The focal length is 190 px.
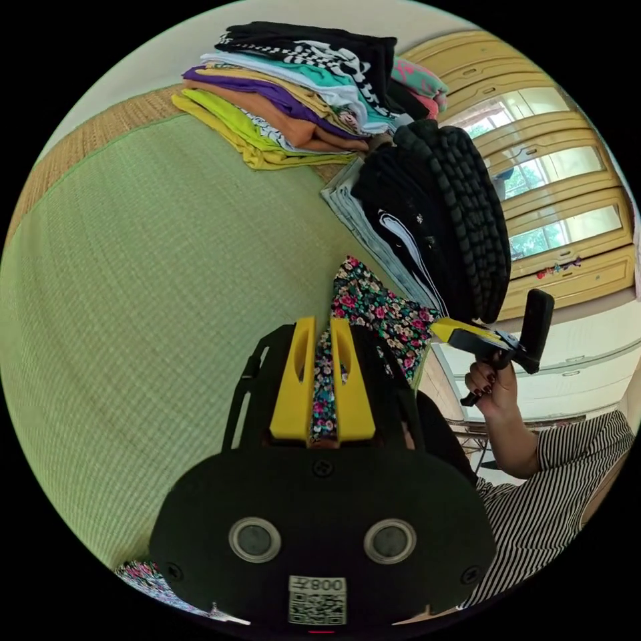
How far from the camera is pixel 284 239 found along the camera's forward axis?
0.946 ft

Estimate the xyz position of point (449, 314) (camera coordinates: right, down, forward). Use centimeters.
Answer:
(34.6, -3.2, 45.0)

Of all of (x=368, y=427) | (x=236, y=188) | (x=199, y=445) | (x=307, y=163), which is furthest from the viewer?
(x=307, y=163)

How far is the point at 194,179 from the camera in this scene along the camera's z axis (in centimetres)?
19.7

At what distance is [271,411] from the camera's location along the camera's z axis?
0.068 m

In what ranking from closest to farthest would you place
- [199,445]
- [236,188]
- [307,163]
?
[199,445] → [236,188] → [307,163]

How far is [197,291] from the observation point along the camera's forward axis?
0.193 metres

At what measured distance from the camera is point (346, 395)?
2.96 inches

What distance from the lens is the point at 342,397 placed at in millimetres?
74

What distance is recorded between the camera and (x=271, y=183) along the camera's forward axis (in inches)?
11.31

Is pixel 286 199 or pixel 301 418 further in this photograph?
pixel 286 199

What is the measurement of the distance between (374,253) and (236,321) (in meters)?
0.336

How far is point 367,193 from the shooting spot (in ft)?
0.994

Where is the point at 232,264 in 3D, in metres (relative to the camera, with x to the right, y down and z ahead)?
(-0.128, -0.085, 0.232)

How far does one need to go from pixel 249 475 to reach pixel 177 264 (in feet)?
0.793

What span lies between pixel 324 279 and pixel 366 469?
0.990 ft

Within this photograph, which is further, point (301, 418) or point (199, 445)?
point (199, 445)

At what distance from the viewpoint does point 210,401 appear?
0.587 feet

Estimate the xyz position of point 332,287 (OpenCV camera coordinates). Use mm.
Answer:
(13, -68, 327)

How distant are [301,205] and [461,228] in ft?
1.017

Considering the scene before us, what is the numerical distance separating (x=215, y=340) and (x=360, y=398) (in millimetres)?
194

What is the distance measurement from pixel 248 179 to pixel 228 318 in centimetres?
25.5

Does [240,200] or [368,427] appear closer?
[368,427]
